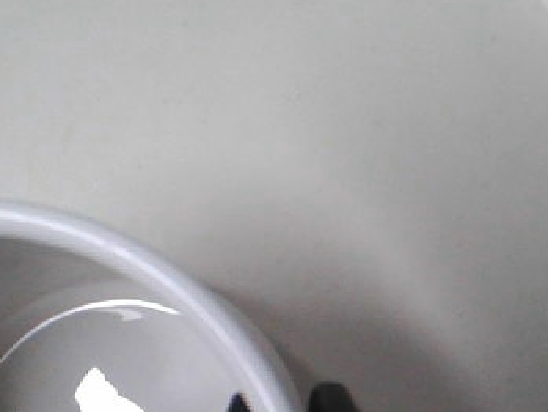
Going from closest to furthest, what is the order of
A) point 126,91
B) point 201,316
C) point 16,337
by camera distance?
point 201,316, point 16,337, point 126,91

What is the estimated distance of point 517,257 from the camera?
185 millimetres

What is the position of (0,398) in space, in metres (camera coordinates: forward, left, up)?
(0.173, 0.061, -0.043)

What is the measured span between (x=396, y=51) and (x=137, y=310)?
0.09 meters

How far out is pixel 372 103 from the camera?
0.19m

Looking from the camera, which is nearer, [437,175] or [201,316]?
[201,316]

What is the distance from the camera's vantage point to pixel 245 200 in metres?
0.19

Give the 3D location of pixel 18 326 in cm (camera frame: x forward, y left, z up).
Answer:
(17.2, 5.7, -2.7)

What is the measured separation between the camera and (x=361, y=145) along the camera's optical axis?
0.625ft

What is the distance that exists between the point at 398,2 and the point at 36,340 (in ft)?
0.39

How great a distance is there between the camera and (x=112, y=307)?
181 millimetres

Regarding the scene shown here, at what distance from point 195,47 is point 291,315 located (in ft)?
0.23

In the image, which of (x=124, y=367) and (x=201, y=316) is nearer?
(x=201, y=316)

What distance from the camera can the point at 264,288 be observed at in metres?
0.18

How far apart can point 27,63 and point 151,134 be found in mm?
36

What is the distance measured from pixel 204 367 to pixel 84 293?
0.03 metres

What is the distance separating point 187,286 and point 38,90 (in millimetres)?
110

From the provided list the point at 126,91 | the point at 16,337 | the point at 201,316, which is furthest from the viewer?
the point at 126,91

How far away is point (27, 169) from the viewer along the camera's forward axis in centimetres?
19.2

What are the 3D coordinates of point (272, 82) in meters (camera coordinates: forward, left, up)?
(0.194, 0.000, 0.031)

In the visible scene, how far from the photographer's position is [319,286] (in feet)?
0.61

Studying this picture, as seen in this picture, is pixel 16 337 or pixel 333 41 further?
pixel 333 41

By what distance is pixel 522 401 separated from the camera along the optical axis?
0.18m
